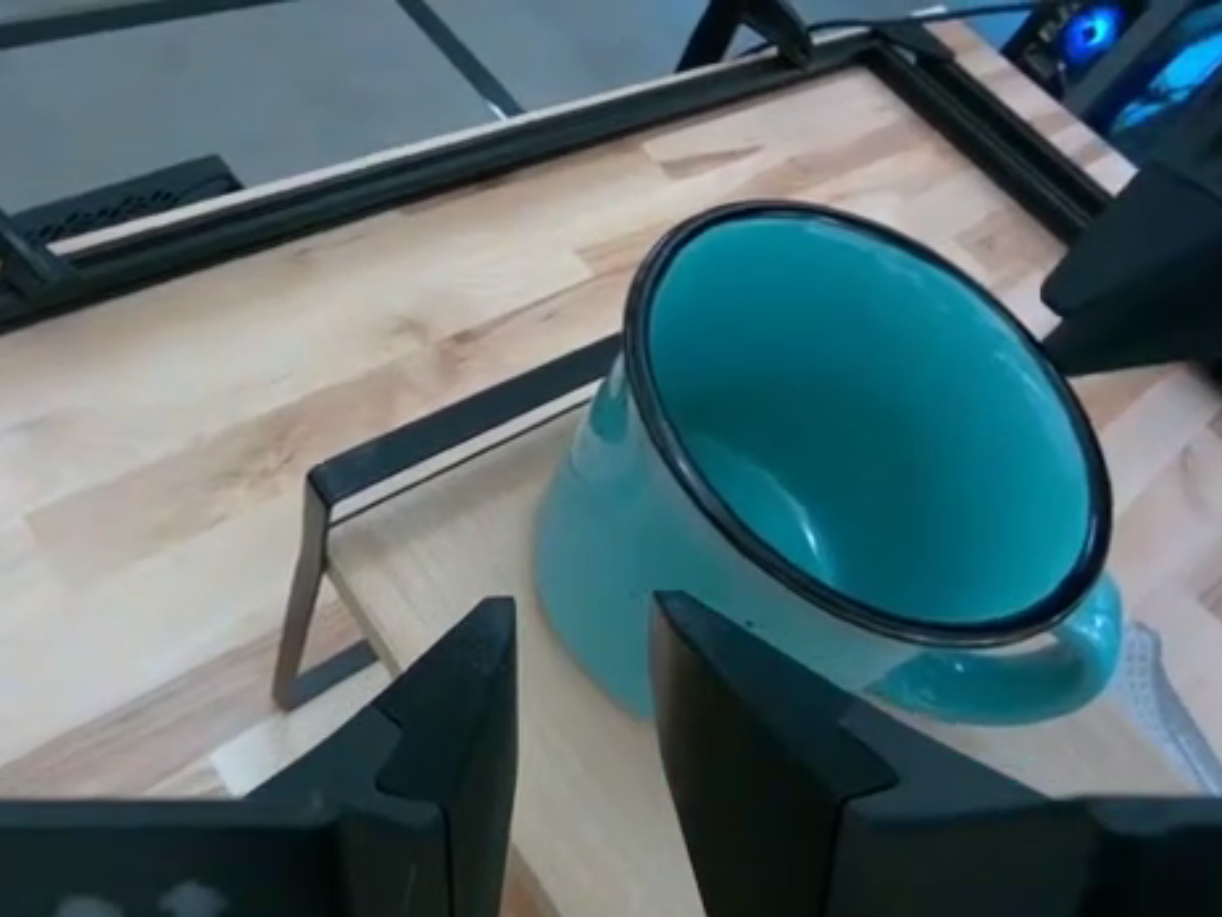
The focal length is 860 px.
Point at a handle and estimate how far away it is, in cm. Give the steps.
Position in the image: (957, 686)
Edges: (925, 713), (1121, 630)
Size in the image = √((1121 − 925)² + (713 − 630)²) = 213 px
Real size ≈ 4.7 cm
Depth = focal length × real size ÷ size in the image = 860 × 4.7 ÷ 213 = 19.0 cm
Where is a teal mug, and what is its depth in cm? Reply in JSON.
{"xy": [836, 470], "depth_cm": 22.6}
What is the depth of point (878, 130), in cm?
70.6
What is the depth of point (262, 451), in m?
0.408
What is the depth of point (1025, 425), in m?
0.195
